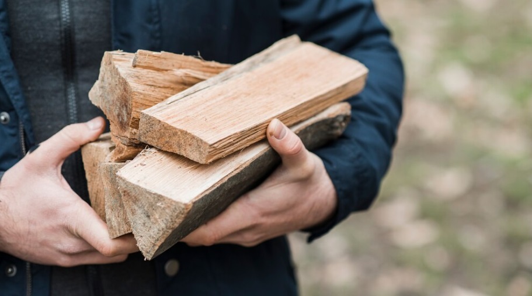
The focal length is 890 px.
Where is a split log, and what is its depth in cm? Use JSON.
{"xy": [202, 187], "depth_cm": 73.0}
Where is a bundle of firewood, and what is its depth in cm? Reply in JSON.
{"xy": [203, 132], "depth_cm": 74.3}
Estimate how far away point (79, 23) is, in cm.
88.4
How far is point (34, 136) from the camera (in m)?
0.880
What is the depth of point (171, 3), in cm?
90.4
